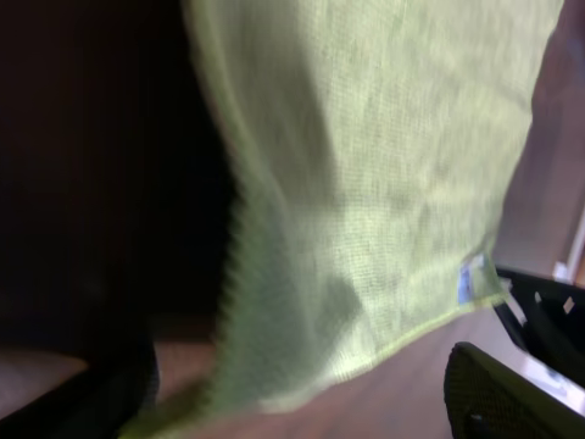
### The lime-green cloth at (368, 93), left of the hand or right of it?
Right.

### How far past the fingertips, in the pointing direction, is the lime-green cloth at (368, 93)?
6.5 cm.

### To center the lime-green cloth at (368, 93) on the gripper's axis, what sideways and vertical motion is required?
Right 2.5 cm / up 5.2 cm.

